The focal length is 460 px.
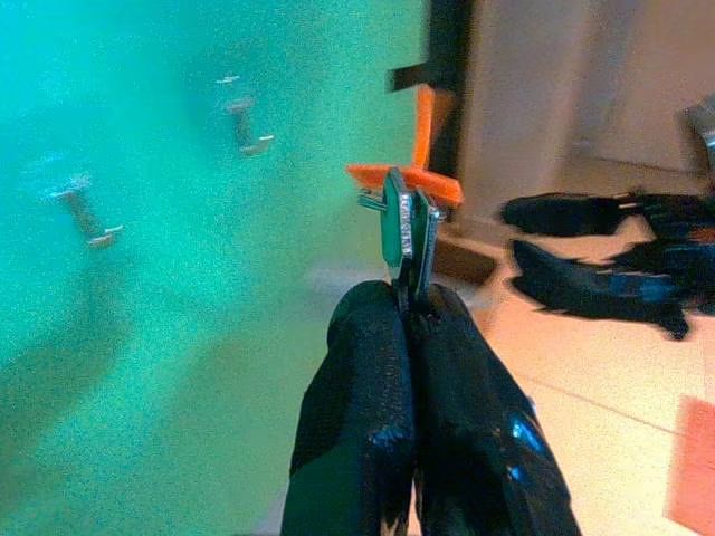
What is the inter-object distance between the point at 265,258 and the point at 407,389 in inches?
8.21

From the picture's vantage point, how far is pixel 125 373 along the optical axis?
0.648 feet

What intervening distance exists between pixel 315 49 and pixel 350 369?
238 millimetres

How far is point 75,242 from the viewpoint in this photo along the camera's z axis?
0.158 m

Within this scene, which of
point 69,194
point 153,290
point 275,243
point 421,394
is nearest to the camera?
point 421,394

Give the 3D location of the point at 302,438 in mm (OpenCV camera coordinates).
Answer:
(-8, 23, 62)

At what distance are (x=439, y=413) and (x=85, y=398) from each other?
17.6 centimetres

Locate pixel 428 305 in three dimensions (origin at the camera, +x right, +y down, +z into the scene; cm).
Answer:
(1.2, 0.6, 8.0)

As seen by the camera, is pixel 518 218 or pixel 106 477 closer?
pixel 106 477

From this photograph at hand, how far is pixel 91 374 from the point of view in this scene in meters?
0.182

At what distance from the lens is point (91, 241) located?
16.3 centimetres

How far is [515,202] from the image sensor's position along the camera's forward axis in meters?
0.285

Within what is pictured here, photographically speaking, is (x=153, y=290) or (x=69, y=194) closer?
(x=69, y=194)

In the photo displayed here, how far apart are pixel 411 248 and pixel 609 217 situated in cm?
22.6

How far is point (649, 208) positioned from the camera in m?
0.242

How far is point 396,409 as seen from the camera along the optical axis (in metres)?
0.061

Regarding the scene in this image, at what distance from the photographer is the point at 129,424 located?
208 millimetres

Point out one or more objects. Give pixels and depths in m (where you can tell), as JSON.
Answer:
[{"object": "metal keys", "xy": [404, 218], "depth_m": 0.086}, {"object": "orange tag", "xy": [409, 176]}]
